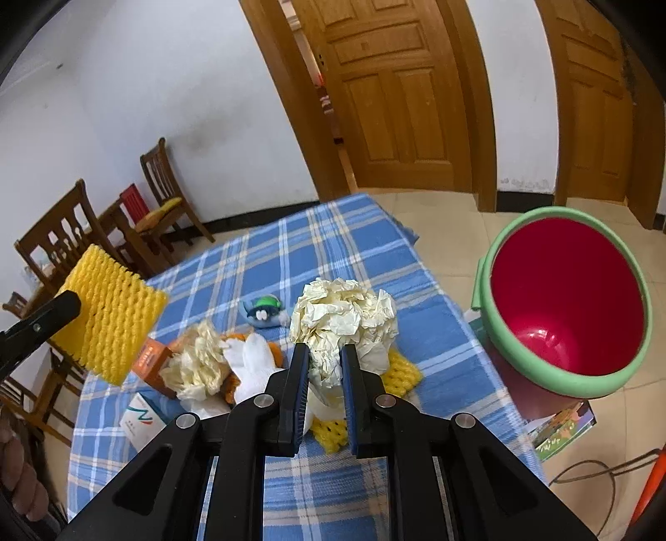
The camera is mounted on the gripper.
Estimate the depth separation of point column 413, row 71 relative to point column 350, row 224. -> 58.1 cm
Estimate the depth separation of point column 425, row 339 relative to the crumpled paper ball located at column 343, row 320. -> 6.9 cm
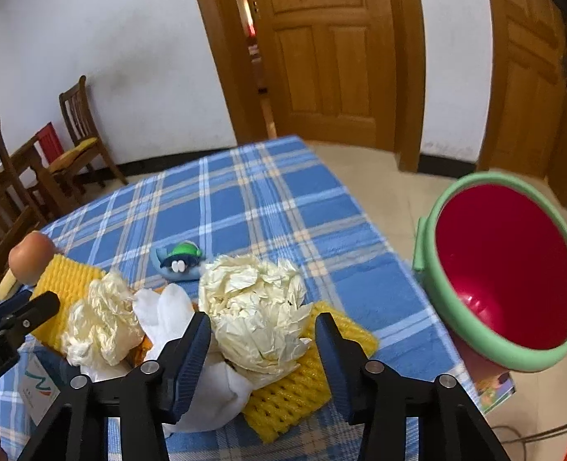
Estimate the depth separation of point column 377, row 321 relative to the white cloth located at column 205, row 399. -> 6.1 cm
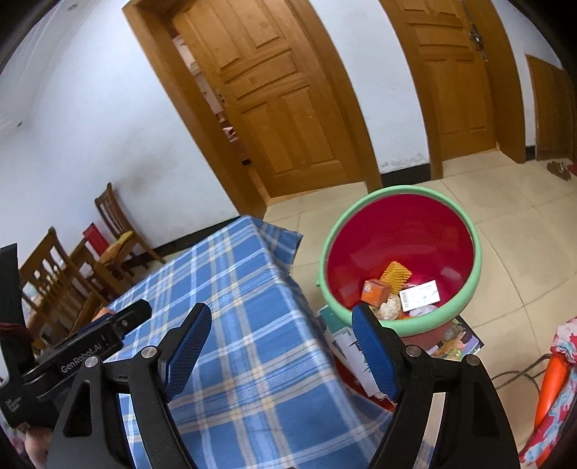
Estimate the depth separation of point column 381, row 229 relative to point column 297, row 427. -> 23.9 cm
